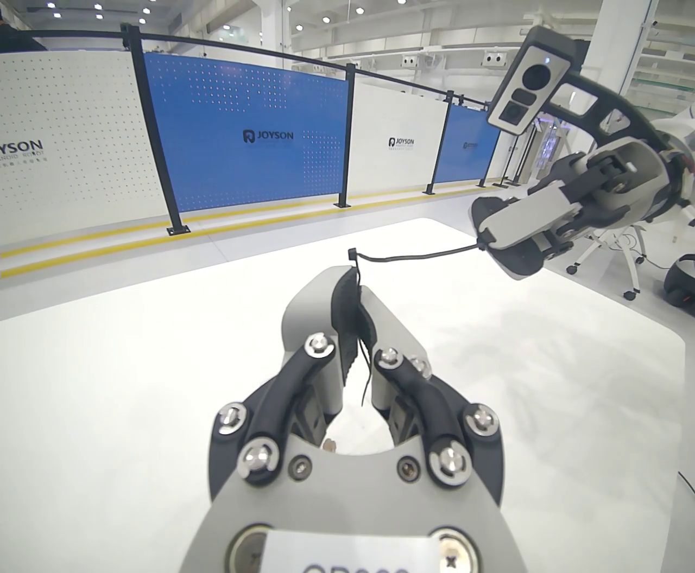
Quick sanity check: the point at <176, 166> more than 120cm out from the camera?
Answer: Yes.
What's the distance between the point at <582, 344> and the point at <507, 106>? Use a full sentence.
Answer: In the real scene, the point at <582, 344> and the point at <507, 106> are separated by 33.3cm, point to point.
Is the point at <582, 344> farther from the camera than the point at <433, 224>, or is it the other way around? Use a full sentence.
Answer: In terms of distance to the camera, between the point at <582, 344> and the point at <433, 224> the larger belongs to the point at <433, 224>.
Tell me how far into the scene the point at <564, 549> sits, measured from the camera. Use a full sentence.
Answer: The estimated depth of the point at <564, 549> from the camera is 16.1cm.
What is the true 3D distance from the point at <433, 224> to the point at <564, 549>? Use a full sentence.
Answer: The vector from the point at <433, 224> to the point at <564, 549> has a length of 64.0cm.
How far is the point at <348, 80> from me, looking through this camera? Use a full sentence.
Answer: The point at <348, 80> has a depth from the camera of 198.9cm.
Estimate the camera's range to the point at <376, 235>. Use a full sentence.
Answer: The distance between the lens and the point at <376, 235> is 59.5cm.
